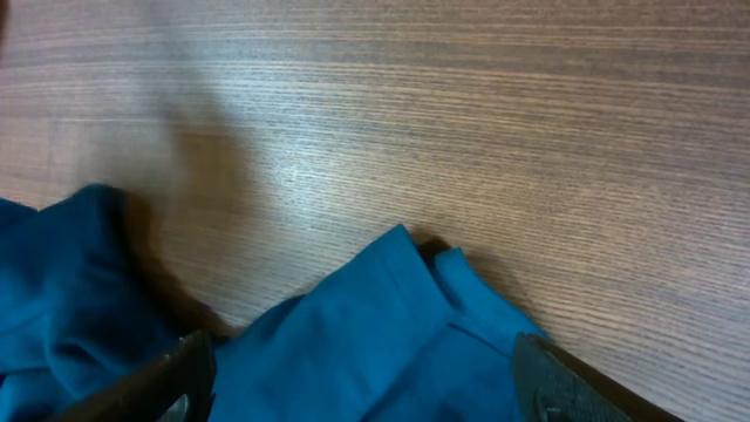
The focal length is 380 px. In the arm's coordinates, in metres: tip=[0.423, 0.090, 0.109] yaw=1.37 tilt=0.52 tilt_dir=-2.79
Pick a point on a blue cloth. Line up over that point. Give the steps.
Blue cloth: at (381, 349)
Going straight down, the gripper lands at: (428, 283)
Gap right in the image ~ -0.024 m
Gap up in the image ~ -0.036 m
Image right, in the arm's axes = (cos(yaw), sin(yaw)) = (cos(1.37), sin(1.37)) = (0.199, 0.980)
Image up, in the arm's axes = (-sin(yaw), cos(yaw)) = (-0.980, 0.199)
Move = gap right * image right + gap up * image up = -0.024 * (0.199, 0.980) + (-0.036) * (-0.980, 0.199) = (0.031, -0.031) m
Goal = tip + move = (0.423, 0.090) + (0.031, -0.031) = (0.454, 0.059) m
Length of the move = sqrt(0.031**2 + (-0.031)**2) = 0.044 m
Lined up to begin with (within 0.02 m)? 0.044 >= 0.02, so no
